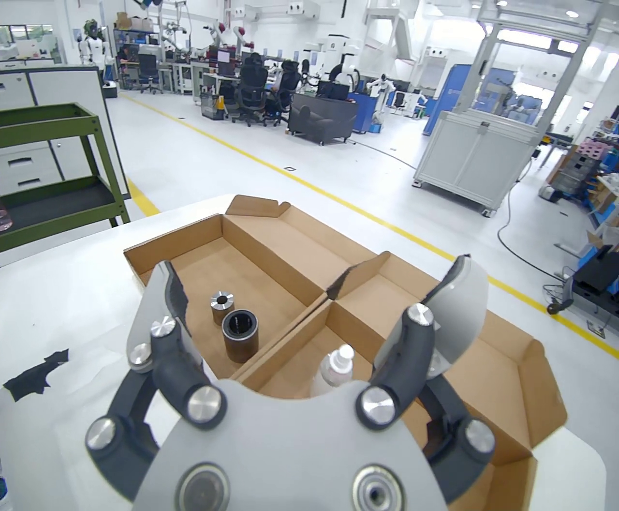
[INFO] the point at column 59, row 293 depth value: 0.412 m
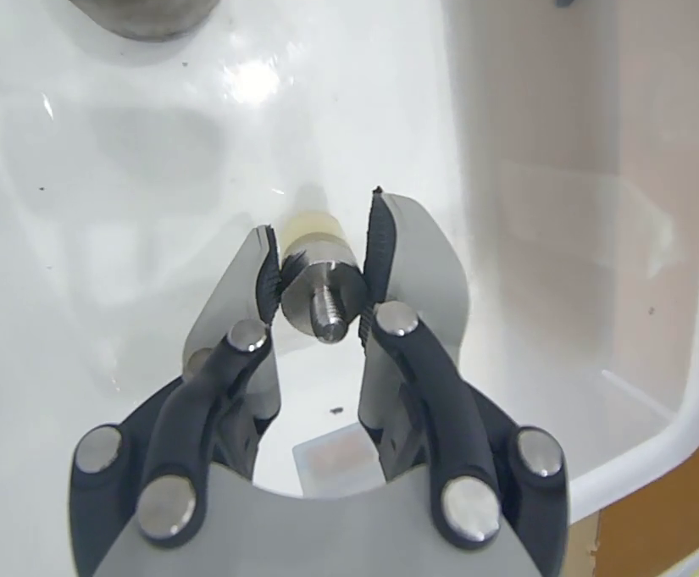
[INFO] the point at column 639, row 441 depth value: 0.125 m
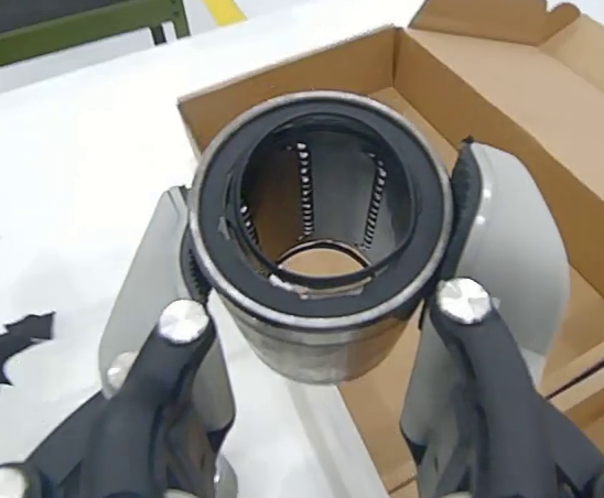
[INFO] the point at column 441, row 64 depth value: 0.417 m
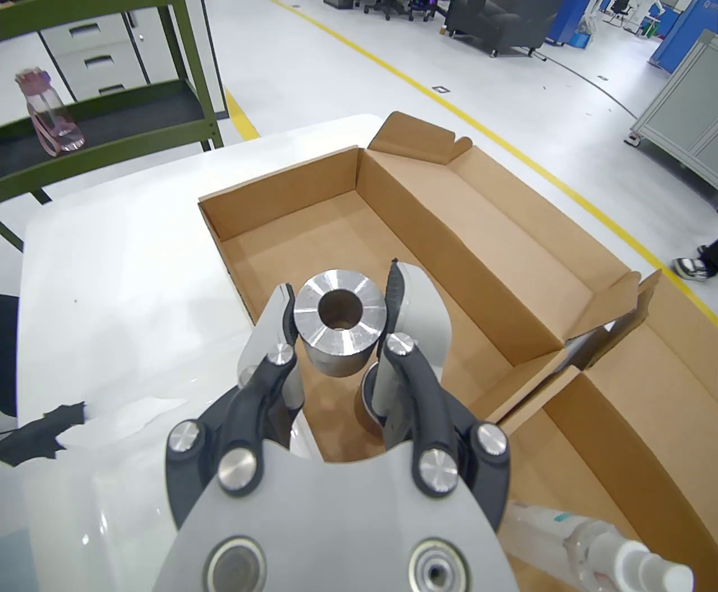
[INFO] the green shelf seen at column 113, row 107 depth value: 0.845 m
